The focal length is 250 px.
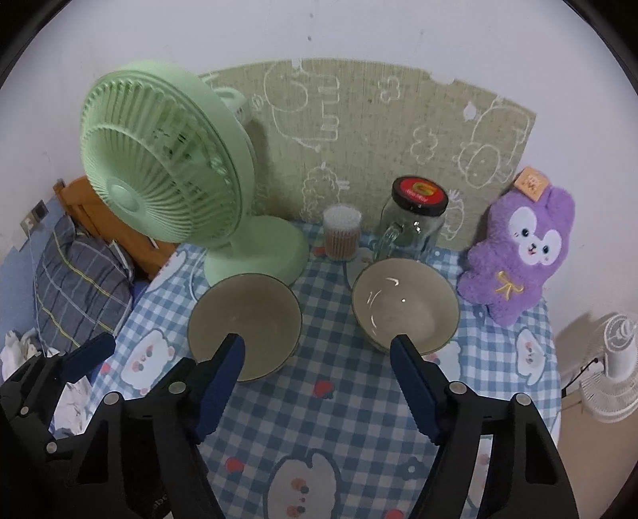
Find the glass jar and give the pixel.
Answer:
[414,217]

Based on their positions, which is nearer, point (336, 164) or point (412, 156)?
point (412, 156)

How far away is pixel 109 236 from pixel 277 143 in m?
0.826

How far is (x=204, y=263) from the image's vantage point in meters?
0.386

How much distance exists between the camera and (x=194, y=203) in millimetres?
166

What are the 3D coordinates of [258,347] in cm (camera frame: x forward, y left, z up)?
(26.5, 6.6, -8.3)

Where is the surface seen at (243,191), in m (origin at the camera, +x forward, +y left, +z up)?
(0.176, 0.057, 0.064)

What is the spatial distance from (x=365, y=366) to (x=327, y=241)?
0.186 metres

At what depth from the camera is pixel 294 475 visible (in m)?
0.197

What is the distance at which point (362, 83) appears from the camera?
0.233 meters

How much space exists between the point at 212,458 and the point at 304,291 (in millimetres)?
257

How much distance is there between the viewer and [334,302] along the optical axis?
337 millimetres

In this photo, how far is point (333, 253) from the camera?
374mm

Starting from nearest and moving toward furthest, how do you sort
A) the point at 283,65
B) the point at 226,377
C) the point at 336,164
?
the point at 226,377, the point at 283,65, the point at 336,164

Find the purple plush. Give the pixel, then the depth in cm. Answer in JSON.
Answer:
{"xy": [522, 255], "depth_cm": 23.3}

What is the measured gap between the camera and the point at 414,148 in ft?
0.926

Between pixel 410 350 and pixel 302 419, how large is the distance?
20.1 centimetres

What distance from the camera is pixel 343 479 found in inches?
7.61

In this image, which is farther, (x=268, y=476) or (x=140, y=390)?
(x=140, y=390)
